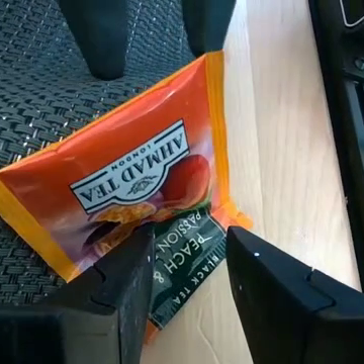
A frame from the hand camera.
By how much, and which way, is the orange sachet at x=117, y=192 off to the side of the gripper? Close to 1.9 cm to the left.
